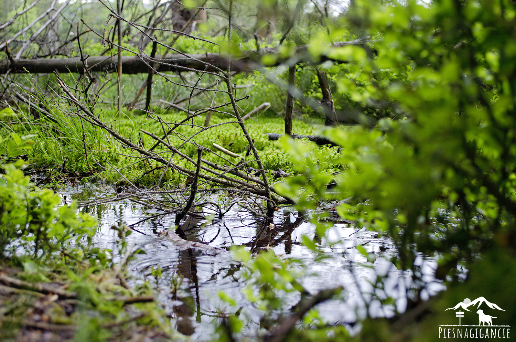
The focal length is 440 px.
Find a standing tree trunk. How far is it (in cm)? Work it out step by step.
Location: (290, 100)
Opposite edges: (287, 135), (293, 65)
Apparent size = sqrt((293 - 287)^2 + (135 - 65)^2) = 70 px
Actual size ≈ 66.8 cm
Depth = focal length * actual size / apparent size = 440 * 66.8 / 70 = 419.9 cm
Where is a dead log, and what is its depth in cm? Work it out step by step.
Location: (192, 244)
Opposite edges: (164, 235), (224, 251)
Apparent size = sqrt((224 - 164)^2 + (251 - 235)^2) = 62 px
Actual size ≈ 30.3 cm
Depth = focal length * actual size / apparent size = 440 * 30.3 / 62 = 215.0 cm
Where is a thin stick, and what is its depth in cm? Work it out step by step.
Location: (192, 190)
Opposite edges: (178, 225), (202, 149)
Apparent size = sqrt((202 - 178)^2 + (225 - 149)^2) = 80 px
Actual size ≈ 43.1 cm
Depth = focal length * actual size / apparent size = 440 * 43.1 / 80 = 237.1 cm
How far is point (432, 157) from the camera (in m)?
1.114
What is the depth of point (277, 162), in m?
3.799
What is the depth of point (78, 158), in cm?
386.6
